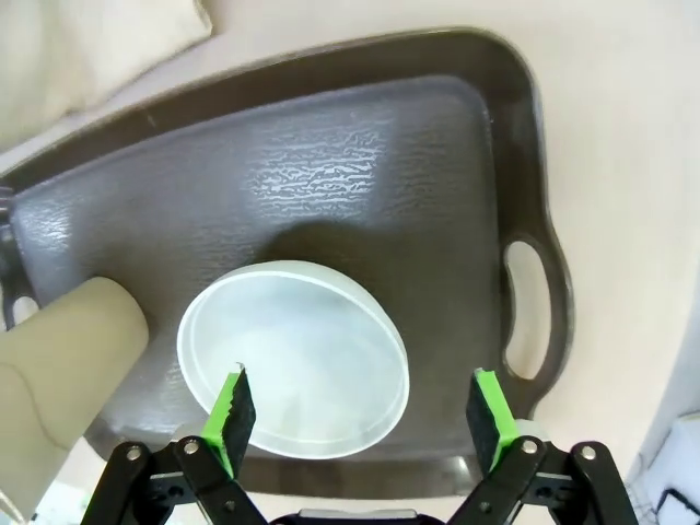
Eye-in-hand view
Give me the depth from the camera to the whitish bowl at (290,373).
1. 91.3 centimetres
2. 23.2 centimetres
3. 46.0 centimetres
2
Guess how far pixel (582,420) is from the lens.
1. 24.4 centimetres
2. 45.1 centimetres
1
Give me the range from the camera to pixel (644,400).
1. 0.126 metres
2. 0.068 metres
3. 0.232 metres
3
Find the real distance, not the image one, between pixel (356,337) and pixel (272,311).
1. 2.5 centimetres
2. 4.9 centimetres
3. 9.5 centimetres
2
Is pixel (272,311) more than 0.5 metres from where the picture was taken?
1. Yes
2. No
2
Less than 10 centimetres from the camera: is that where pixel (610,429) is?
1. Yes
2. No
2
